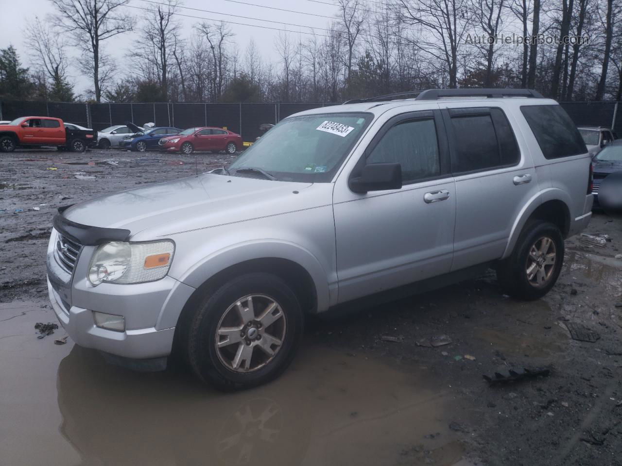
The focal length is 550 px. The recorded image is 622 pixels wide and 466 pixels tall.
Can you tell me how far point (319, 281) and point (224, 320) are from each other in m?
0.71

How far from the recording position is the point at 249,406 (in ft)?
11.3

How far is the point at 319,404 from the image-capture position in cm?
348

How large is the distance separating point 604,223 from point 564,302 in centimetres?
515

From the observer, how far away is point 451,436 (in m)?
3.12

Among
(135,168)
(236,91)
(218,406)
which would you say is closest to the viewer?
(218,406)

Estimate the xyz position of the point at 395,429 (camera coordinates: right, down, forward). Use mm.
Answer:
(490, 1142, 3195)

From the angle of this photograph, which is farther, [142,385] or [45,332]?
[45,332]

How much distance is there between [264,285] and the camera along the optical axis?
3.47m

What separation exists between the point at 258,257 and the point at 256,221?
229 mm

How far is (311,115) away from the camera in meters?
4.79

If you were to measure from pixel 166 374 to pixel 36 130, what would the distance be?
25010mm

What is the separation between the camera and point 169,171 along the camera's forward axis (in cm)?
1780

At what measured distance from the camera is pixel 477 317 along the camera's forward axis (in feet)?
16.4

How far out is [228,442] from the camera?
306 cm

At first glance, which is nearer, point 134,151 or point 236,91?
point 134,151

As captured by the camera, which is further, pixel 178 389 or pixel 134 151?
pixel 134 151

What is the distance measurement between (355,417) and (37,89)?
55.4 metres

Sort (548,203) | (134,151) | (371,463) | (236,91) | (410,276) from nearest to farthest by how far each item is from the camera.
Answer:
(371,463), (410,276), (548,203), (134,151), (236,91)

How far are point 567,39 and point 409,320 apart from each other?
26.9 meters

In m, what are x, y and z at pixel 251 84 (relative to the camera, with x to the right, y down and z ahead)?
(-4.65, -11.70, 43.34)

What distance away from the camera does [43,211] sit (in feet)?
32.4

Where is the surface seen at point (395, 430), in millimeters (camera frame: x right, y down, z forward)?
(488, 1146, 3182)
